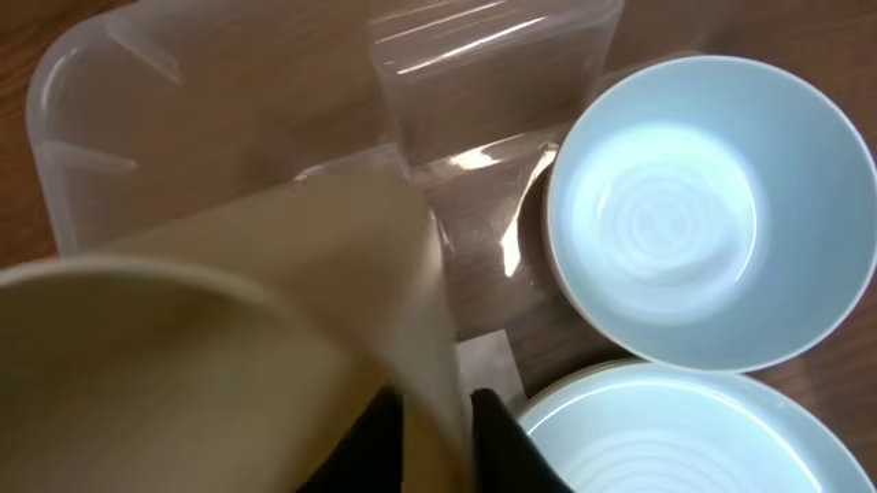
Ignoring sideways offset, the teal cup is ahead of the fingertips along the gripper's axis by 119 mm.
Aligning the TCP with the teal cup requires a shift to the right.
